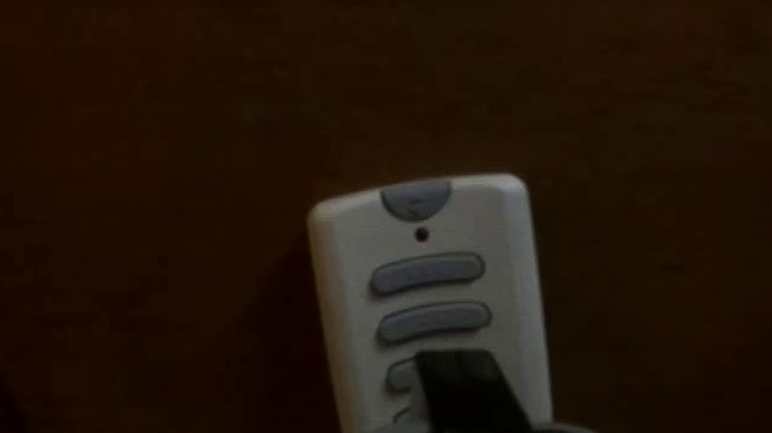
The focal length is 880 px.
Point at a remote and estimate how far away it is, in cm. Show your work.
Position in the image: (431, 297)
Edge pixels: (323, 330), (541, 295)
Span in pixels = sqrt((541 - 323)**2 + (330 - 295)**2) = 221 px
Actual span ~ 5.0 cm
Distance from the camera = focal length * actual span / span in pixels = 880 * 5.0 / 221 = 19.9 cm
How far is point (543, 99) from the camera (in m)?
0.209
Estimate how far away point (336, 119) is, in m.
0.212
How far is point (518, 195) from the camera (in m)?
0.197
